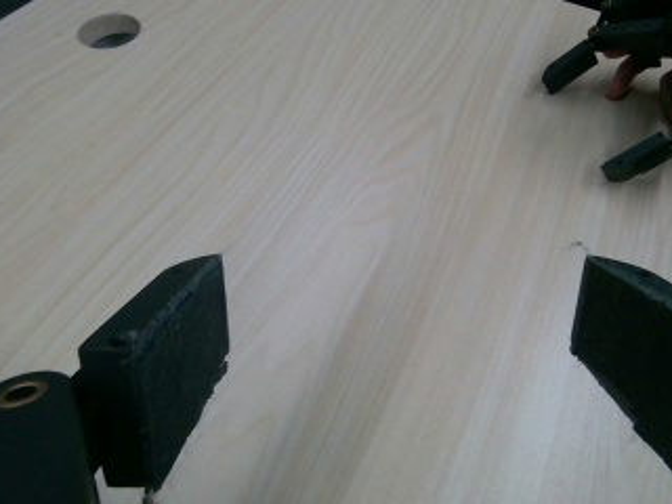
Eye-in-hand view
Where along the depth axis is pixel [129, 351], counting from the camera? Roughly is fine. About 7 centimeters.
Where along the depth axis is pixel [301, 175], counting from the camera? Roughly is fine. About 31 centimeters.
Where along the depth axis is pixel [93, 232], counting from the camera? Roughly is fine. About 28 centimeters.
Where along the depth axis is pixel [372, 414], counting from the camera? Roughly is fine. About 23 centimeters.
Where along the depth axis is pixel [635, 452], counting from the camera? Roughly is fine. About 22 centimeters.
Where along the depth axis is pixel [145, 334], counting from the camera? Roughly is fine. About 7 centimeters.
